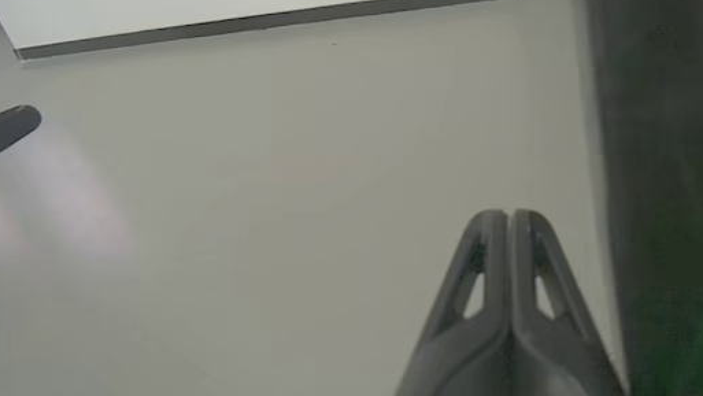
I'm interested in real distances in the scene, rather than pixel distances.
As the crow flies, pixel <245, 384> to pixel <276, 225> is 0.4 m.
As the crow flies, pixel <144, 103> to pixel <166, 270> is 0.9 m.
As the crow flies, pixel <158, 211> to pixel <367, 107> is 0.5 m.
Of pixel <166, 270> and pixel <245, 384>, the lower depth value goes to pixel <245, 384>.
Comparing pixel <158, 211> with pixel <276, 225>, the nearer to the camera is pixel <276, 225>.
